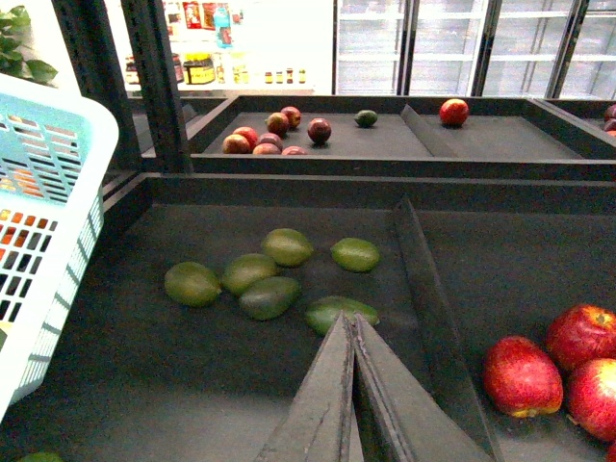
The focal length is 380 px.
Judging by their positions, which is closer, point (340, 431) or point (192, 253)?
point (340, 431)

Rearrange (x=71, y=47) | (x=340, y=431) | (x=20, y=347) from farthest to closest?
(x=71, y=47), (x=20, y=347), (x=340, y=431)

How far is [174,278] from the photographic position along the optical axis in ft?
1.93

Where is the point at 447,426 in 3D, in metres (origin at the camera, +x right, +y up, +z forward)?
(0.022, -0.030, 0.061)

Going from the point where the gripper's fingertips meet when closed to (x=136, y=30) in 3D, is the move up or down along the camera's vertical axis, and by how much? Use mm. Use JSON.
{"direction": "up", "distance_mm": 444}

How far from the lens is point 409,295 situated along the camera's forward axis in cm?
62.7

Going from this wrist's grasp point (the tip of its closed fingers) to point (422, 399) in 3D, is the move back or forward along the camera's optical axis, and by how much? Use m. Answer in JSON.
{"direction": "back", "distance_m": 0.032}

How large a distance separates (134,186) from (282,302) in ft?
1.66

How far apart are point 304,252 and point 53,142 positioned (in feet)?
1.35

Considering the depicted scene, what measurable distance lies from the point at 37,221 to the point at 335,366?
0.52 m

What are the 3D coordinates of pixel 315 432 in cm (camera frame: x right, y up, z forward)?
(0.1, -3.1, 6.1)

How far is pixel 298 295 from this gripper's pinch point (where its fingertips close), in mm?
515

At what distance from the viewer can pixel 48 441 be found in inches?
16.72

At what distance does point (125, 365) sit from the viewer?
513 millimetres

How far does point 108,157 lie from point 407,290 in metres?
0.49

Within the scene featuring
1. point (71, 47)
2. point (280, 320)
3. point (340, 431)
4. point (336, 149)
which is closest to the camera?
point (340, 431)

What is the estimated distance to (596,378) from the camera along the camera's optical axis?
40.8cm

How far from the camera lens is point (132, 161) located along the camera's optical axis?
3.121 feet

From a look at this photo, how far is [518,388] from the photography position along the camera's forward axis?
41.5 centimetres

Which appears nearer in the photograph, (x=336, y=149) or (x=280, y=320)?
(x=280, y=320)

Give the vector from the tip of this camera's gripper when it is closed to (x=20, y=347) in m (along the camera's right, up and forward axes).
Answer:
(-0.206, -0.055, 0.161)

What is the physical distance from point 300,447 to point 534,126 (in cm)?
165.3

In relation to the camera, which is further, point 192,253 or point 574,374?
point 192,253

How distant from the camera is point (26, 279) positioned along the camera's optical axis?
454 millimetres

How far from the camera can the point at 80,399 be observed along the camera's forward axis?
46.9 cm

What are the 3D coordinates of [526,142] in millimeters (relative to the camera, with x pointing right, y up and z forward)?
(722, 306, 1256)

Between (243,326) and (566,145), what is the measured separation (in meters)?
1.20
